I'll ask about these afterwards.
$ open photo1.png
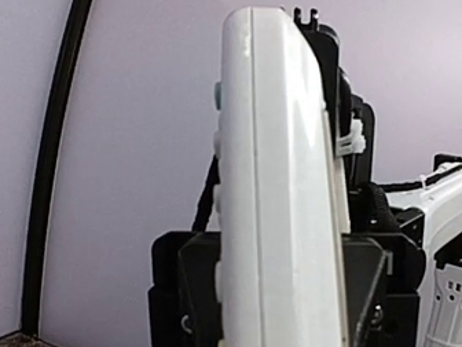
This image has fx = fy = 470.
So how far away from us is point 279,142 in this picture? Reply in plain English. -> Roughly 8.2 centimeters.
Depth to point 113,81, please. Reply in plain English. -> 90.2 centimeters or so.
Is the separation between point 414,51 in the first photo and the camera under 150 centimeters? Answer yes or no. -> yes
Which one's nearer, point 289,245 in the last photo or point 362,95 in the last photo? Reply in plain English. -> It's point 289,245 in the last photo.
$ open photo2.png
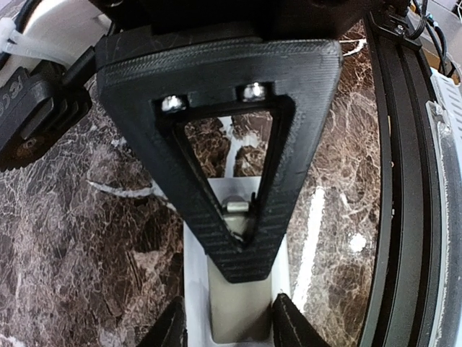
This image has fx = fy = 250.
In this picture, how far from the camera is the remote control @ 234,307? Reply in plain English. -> It's 8.5 centimeters away.
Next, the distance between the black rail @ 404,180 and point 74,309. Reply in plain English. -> About 22.5 centimeters.
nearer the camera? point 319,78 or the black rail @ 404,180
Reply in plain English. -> point 319,78
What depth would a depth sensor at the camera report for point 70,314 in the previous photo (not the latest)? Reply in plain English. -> About 92.0 centimeters from the camera.
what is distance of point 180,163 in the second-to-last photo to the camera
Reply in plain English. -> I'd say 85.3 centimeters.
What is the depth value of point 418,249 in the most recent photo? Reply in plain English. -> It's about 12.1 centimeters away.
